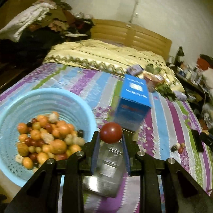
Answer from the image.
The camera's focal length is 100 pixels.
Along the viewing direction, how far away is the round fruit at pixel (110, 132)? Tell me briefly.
10.7 cm.

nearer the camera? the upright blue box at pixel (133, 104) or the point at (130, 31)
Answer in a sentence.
I'd say the upright blue box at pixel (133, 104).

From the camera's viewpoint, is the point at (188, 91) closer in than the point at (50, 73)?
no

